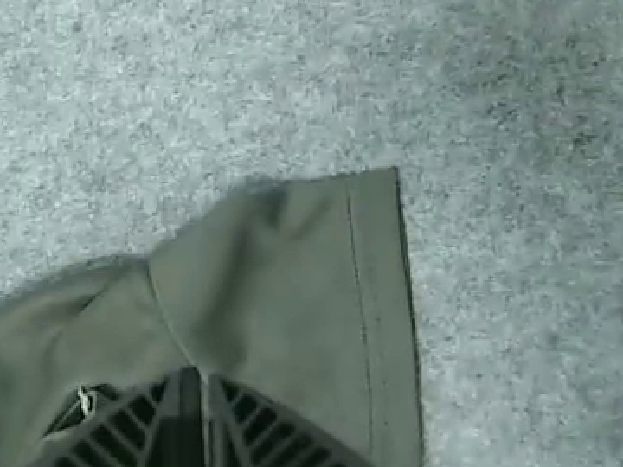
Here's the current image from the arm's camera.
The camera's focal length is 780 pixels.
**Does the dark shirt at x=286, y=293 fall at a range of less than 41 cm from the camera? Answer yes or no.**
Yes.

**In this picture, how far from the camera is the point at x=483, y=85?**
28.4 cm.

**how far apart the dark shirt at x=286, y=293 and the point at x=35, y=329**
9.5 cm.

